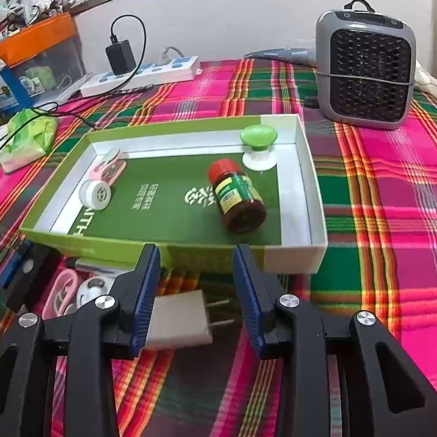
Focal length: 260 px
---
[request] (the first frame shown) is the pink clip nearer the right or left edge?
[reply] left
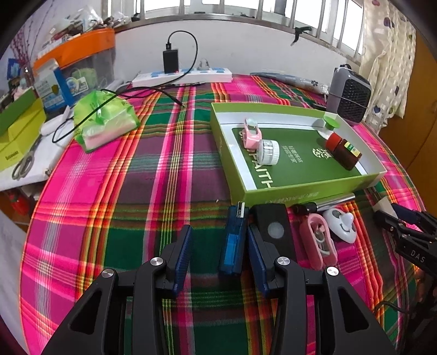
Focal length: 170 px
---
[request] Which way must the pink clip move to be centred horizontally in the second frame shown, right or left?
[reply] left
